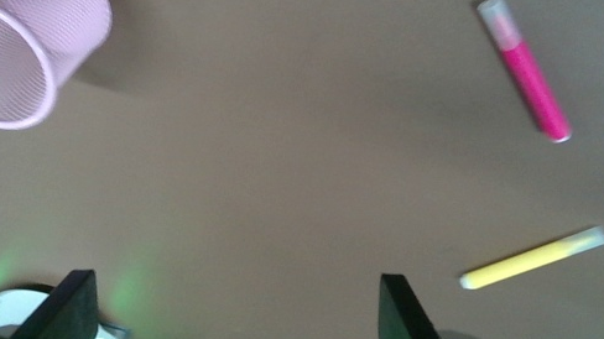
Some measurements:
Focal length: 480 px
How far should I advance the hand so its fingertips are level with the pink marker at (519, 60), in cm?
17.2 cm
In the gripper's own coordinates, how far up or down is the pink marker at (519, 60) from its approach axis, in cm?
Up 9.0 cm
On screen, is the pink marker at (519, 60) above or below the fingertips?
Above
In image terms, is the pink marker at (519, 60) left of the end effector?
Nope
